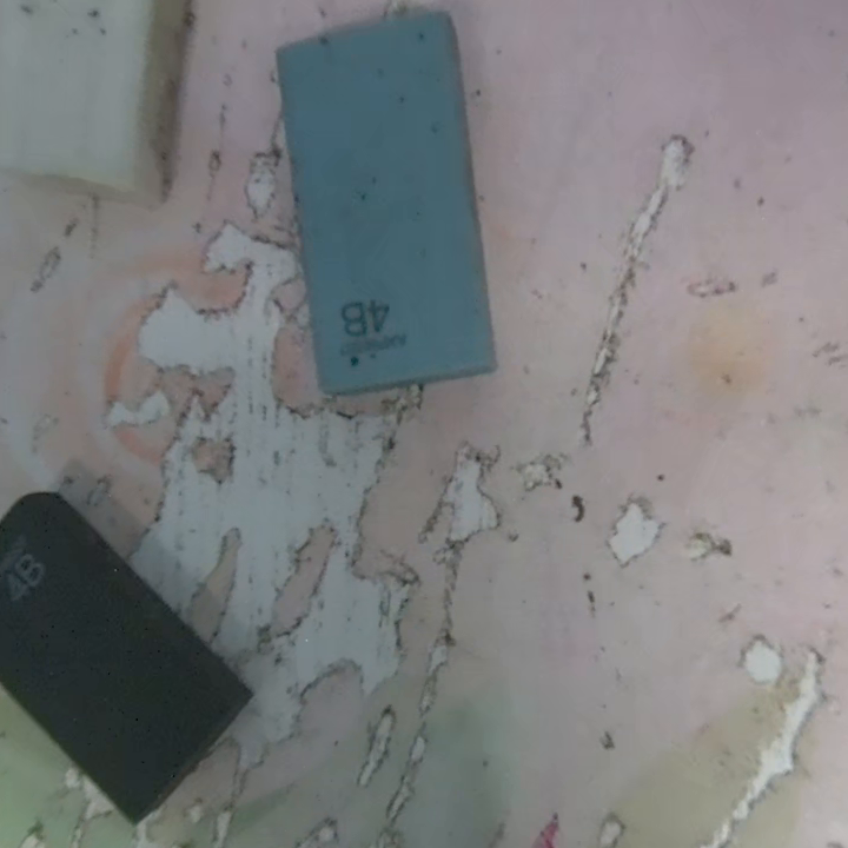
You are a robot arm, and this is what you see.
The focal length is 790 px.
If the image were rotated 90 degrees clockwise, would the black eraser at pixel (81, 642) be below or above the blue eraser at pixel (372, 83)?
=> above
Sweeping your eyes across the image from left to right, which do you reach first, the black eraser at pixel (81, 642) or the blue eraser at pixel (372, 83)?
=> the black eraser
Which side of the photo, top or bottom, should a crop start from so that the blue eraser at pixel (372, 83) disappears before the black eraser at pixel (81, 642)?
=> top
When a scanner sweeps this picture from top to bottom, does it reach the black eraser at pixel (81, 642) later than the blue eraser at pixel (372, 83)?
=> yes
